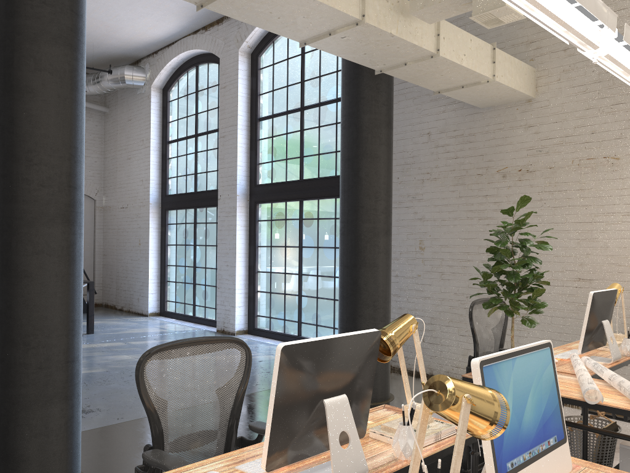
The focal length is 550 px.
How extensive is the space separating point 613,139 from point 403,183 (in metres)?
2.34

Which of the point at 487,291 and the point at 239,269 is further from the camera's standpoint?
the point at 239,269

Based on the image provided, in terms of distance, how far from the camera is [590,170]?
5.07m

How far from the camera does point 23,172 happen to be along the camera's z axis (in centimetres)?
310

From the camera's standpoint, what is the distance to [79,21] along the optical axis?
131 inches

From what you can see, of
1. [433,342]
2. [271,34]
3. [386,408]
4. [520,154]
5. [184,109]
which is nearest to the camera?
[386,408]

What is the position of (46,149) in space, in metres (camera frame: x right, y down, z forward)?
(-1.55, -0.55, 3.14)

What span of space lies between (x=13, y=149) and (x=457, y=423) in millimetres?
2911

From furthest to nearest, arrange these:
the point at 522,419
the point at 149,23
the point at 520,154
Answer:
1. the point at 149,23
2. the point at 520,154
3. the point at 522,419

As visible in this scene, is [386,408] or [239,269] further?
[239,269]

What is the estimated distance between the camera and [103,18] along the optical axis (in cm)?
953

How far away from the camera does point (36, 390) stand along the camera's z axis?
312 centimetres

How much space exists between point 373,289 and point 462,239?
4.62 feet

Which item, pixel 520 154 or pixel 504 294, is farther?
pixel 520 154

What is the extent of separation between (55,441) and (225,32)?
777 cm

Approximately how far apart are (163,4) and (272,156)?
3.07m

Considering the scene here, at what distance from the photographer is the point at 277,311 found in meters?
8.77

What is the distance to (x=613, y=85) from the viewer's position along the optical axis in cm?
494

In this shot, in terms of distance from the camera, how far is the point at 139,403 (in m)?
5.17

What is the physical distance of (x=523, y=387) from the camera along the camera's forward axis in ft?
5.34

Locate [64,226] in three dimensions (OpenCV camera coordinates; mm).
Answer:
(-1480, -110, 3228)

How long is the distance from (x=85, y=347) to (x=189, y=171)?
4.16 m

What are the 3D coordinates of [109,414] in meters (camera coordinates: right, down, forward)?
(-1.81, 1.50, 4.81)
